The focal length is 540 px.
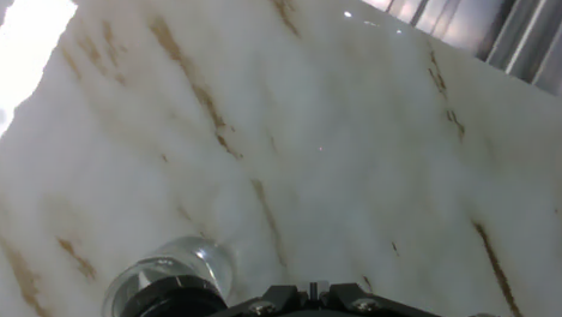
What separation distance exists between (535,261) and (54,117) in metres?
0.397

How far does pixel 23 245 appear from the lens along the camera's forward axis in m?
0.447

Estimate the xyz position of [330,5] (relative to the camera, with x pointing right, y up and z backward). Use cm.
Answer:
(3.9, 12.3, -43.1)

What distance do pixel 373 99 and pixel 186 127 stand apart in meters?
0.151

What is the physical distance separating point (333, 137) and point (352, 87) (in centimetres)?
4.3

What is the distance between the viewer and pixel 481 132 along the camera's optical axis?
0.421 m

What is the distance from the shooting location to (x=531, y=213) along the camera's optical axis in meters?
0.418

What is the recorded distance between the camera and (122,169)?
0.442 m

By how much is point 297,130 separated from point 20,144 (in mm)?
219

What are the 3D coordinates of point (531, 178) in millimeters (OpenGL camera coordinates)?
(199, -16, -418)

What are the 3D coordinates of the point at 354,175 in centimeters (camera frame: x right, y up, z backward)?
(5.8, -1.4, -42.8)

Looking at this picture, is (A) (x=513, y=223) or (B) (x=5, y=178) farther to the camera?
(B) (x=5, y=178)

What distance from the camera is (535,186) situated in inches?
16.45

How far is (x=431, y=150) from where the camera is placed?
424mm

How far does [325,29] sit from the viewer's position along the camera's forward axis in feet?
1.413

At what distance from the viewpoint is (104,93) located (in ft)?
1.454

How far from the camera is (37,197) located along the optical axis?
0.446 m

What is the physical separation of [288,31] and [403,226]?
0.180 metres

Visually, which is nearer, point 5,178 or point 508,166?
point 508,166

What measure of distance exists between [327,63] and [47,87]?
0.223m
